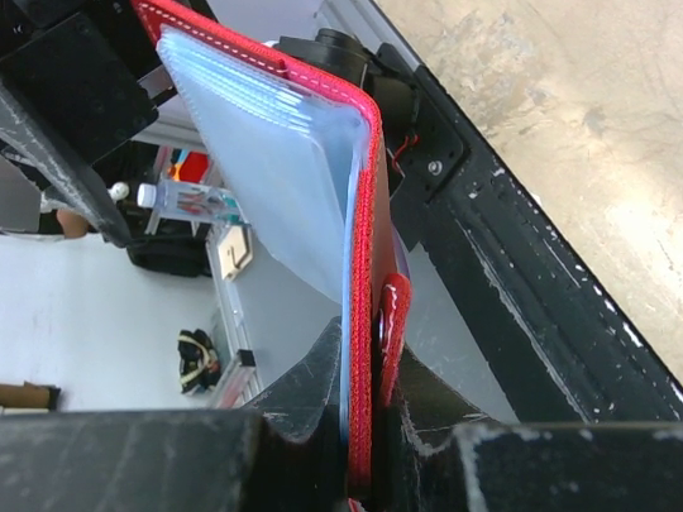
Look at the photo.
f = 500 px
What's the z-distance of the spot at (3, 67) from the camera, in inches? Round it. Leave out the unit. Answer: 8
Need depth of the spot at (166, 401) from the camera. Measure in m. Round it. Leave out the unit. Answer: 2.49
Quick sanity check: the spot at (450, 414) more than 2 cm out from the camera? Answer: Yes.
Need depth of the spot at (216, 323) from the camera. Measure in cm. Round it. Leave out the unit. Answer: 282
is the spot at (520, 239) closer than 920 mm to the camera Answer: Yes.
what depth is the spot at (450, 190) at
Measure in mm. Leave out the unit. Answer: 454
